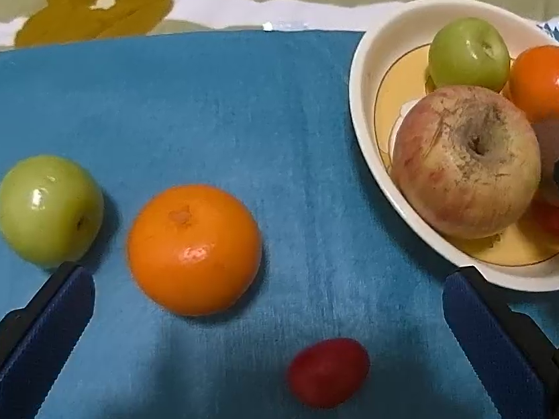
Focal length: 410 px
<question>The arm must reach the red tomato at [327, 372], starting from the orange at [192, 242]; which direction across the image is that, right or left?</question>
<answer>right</answer>
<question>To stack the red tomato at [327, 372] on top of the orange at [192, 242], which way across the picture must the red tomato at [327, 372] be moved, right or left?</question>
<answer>left</answer>
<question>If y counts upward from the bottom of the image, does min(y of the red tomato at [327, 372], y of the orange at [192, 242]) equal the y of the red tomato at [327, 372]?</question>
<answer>yes</answer>
